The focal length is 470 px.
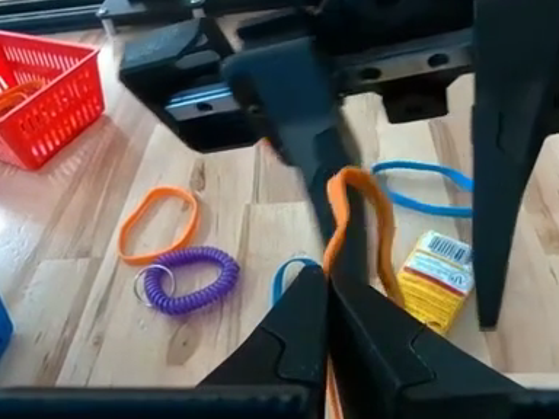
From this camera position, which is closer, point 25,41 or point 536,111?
point 536,111

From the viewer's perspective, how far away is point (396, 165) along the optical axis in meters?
0.320

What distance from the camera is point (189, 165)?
0.356 meters

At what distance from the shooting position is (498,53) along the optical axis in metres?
0.114

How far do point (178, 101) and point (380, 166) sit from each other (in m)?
0.186

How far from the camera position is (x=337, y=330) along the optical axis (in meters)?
0.089

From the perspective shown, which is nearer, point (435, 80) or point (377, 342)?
point (377, 342)

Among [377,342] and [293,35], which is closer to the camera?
[377,342]

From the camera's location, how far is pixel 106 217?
328 millimetres

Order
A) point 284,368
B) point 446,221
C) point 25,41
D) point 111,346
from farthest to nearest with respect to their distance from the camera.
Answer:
point 25,41 > point 446,221 > point 111,346 > point 284,368

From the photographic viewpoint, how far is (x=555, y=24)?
0.111 meters

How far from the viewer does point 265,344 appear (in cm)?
6.9

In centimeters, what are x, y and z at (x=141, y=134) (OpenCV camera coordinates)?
(-11.5, -6.3, 39.3)

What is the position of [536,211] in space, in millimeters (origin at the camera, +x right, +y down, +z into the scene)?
(155, 1, 282)

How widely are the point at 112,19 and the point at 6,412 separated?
56.9cm

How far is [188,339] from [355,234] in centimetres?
15.5

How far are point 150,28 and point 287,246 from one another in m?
0.368

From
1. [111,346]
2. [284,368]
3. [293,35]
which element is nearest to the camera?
[284,368]

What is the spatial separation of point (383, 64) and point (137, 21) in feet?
1.513

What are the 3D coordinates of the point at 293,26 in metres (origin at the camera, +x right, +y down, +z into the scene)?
(0.004, -0.055, 0.142)

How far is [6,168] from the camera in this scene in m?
0.384

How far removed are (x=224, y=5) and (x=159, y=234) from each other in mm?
332

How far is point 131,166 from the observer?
36.5cm
